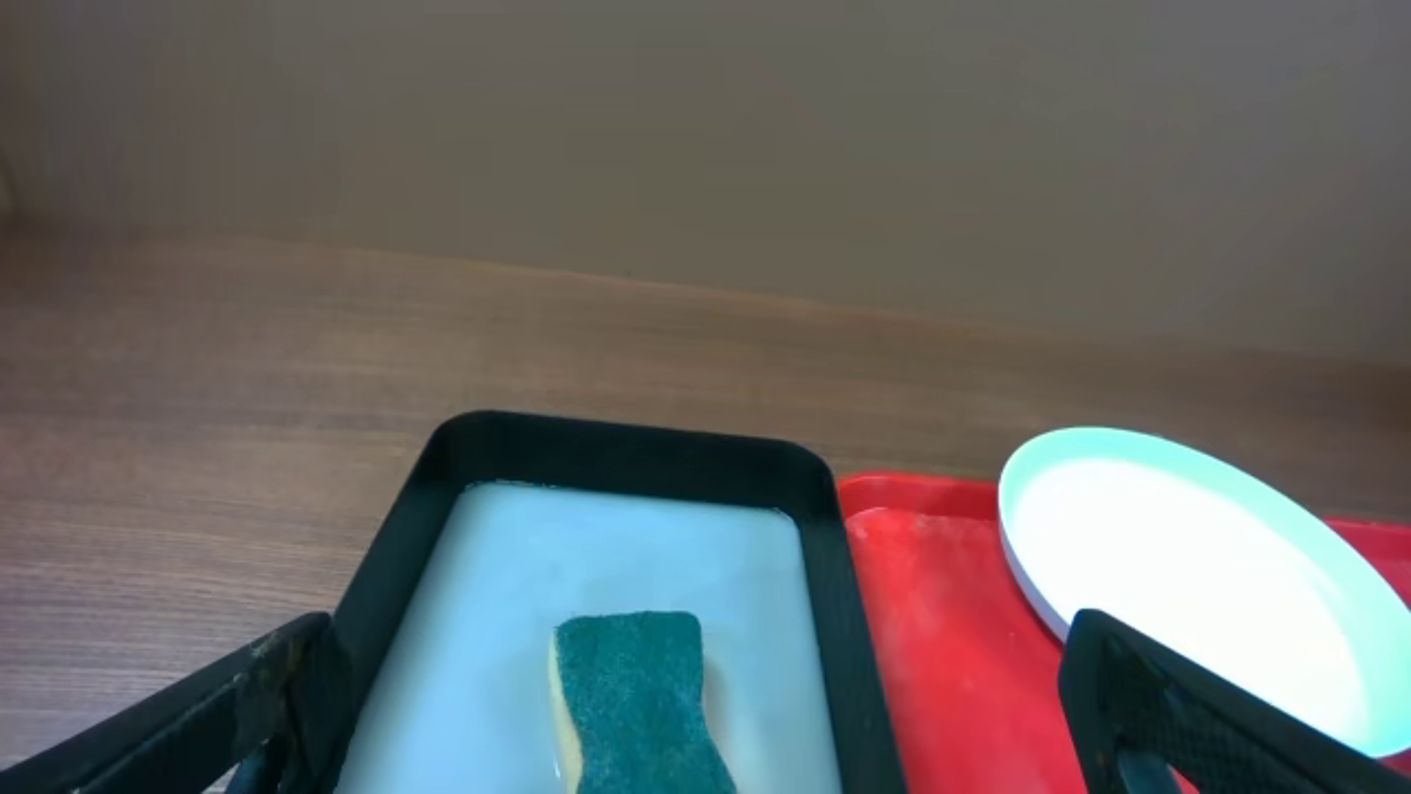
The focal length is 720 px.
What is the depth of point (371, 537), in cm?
32.2
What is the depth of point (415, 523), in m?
0.30
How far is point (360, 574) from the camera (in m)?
0.25
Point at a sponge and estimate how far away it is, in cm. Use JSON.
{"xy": [625, 658], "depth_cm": 24.8}
